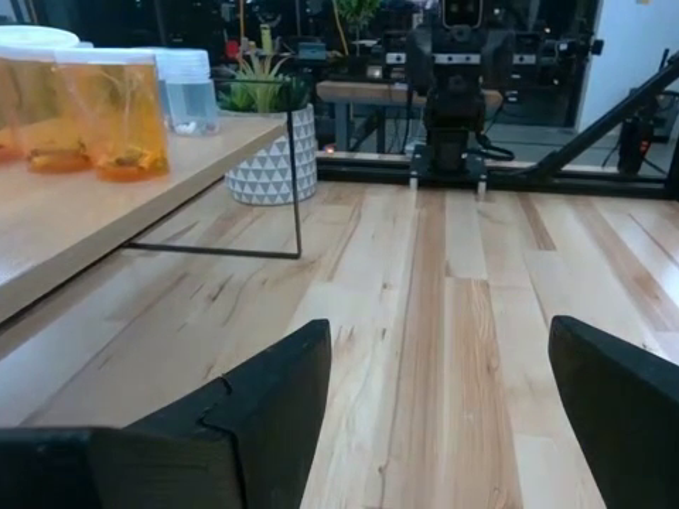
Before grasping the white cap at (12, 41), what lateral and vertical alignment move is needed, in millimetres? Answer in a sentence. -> You point straight at the white cap at (12, 41) after moving 213 mm left and 82 mm up.
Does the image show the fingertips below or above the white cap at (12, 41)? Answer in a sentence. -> In the image, the fingertips are below the white cap at (12, 41).
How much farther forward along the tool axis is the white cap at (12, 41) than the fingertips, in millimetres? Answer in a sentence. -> To be level with the white cap at (12, 41), the gripper must still advance 165 mm.
